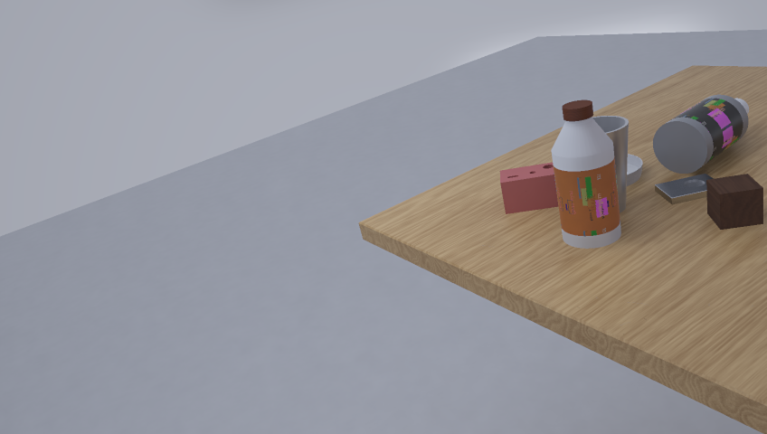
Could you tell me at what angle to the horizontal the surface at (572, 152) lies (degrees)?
59
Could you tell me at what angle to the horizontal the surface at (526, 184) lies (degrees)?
90
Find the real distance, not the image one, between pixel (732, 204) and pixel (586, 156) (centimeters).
16
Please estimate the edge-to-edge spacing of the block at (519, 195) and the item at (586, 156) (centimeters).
6
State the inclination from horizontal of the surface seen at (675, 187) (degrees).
0
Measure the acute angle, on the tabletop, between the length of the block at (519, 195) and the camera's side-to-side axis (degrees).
9
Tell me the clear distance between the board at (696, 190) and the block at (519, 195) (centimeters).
10
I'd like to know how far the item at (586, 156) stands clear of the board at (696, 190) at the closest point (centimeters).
8
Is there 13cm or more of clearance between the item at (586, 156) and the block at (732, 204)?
No.
